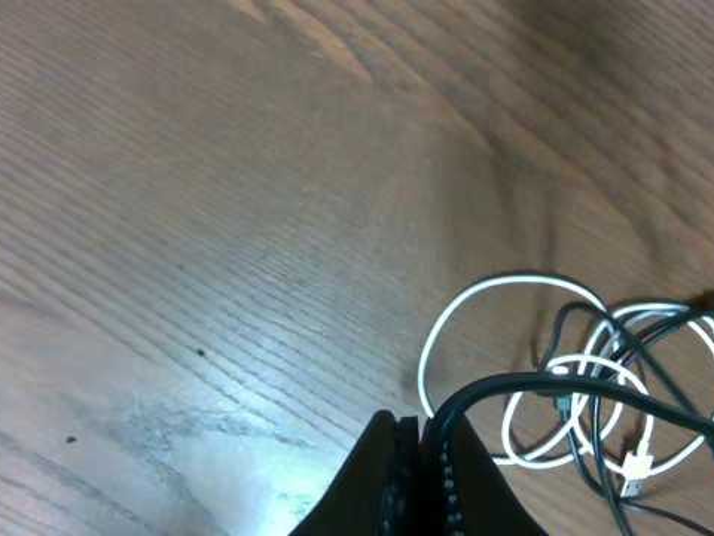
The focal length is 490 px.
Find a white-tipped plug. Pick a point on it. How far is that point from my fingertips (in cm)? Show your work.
Where the fingertips would meet: at (416, 440), depth ≈ 9.5 cm
White-tipped plug: at (637, 462), depth ≈ 26.6 cm
Forward = object depth - fingertip depth = 26.6 - 9.5 = 17.1 cm
Right of the fingertips ≈ 12.1 cm
Down from the fingertips ≈ 7.3 cm
Straight-line distance = sqrt(forward^2 + right^2 + down^2) = sqrt(17.1^2 + 12.1^2 + 7.3^2) = 22.2 cm
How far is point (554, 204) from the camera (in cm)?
25.7
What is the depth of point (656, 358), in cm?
26.5
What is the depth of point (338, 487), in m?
0.06
